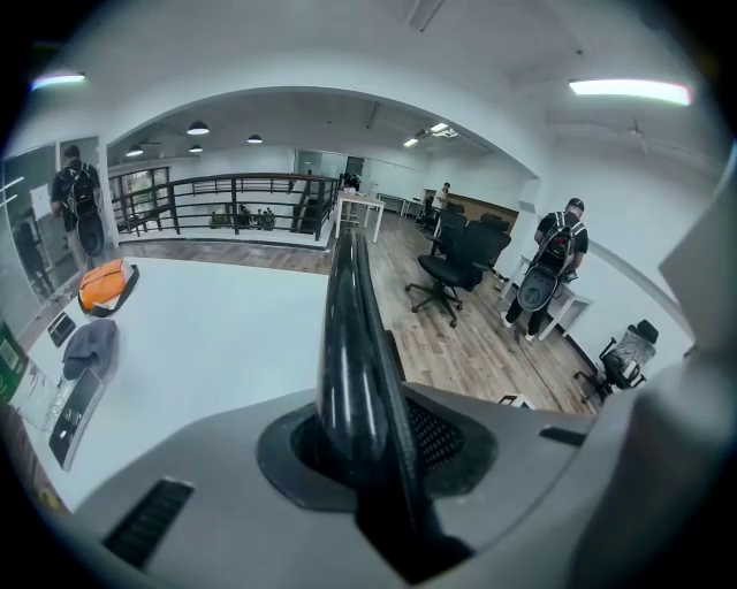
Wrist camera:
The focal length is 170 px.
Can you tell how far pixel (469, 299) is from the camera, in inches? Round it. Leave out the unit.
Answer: 85
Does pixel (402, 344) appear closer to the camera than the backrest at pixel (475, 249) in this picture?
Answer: Yes.
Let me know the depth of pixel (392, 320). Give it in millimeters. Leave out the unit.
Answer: 1543
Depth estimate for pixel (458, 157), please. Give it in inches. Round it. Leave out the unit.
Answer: 172
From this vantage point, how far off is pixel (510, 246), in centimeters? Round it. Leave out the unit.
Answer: 295
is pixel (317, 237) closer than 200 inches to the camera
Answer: Yes.
